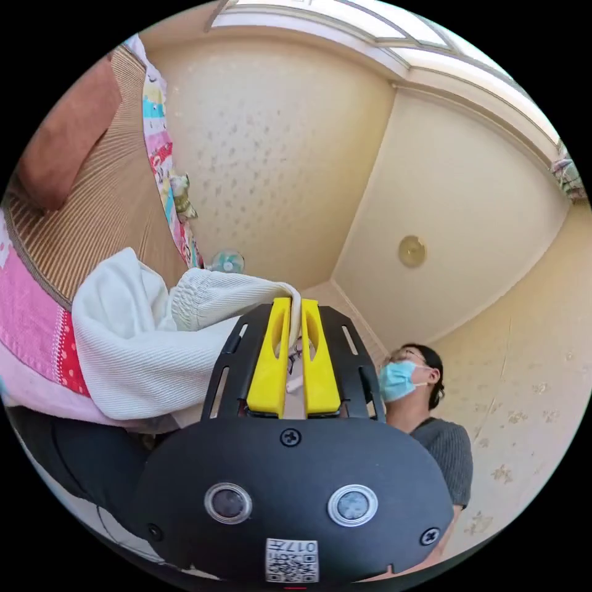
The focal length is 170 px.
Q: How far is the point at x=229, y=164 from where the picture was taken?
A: 51.8 in
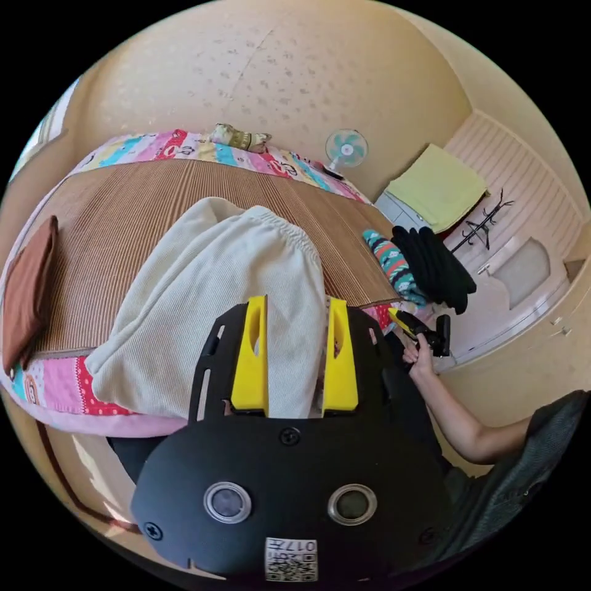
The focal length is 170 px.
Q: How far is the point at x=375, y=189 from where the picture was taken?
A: 79.0 in
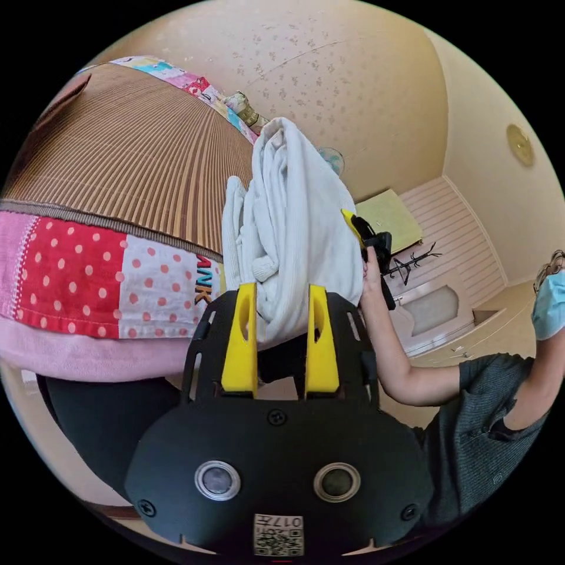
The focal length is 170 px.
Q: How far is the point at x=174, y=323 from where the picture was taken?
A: 7.0 in
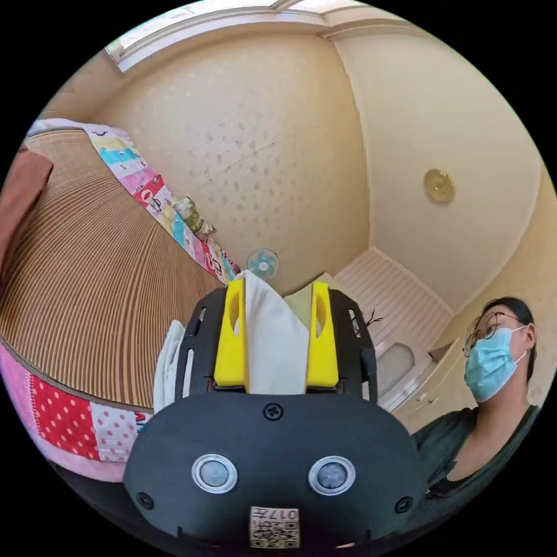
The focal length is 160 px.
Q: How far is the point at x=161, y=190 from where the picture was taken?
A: 40.5 in
